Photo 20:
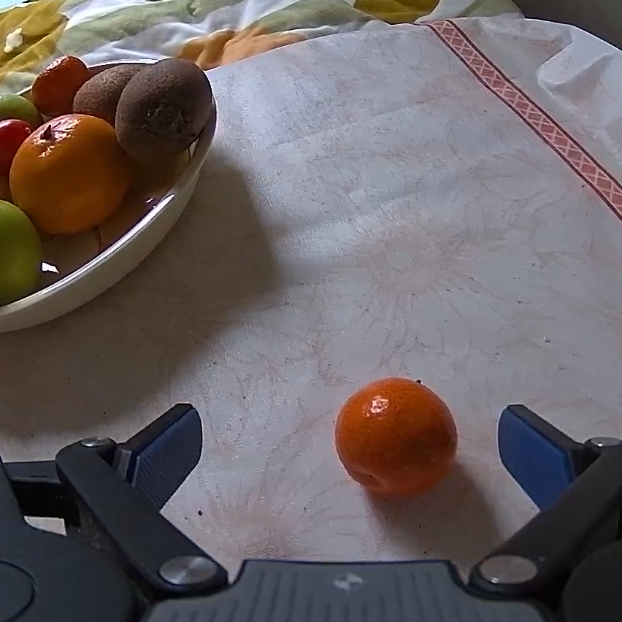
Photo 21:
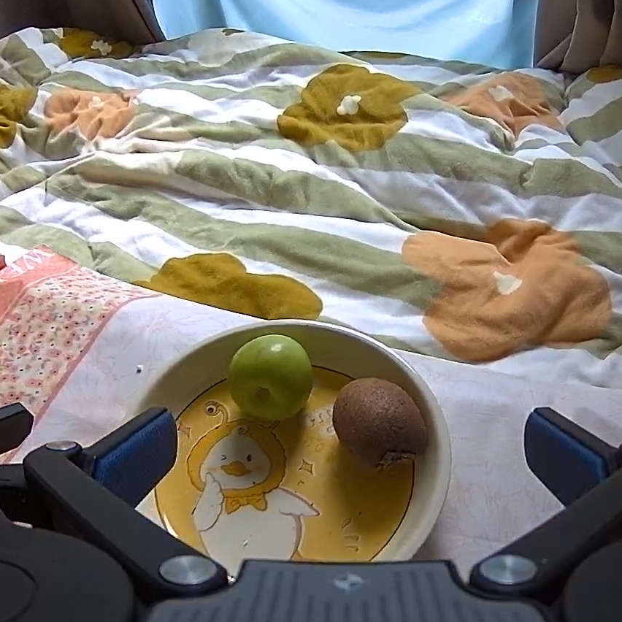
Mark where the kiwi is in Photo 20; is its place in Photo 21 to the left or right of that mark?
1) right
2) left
1) right
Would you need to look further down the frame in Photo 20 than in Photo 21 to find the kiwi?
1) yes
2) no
2) no
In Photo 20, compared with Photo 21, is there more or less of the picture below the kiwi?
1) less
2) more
2) more
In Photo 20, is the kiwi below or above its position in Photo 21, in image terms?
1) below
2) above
2) above
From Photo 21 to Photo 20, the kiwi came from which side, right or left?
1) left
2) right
2) right
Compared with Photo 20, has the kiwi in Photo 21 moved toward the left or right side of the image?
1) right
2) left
1) right
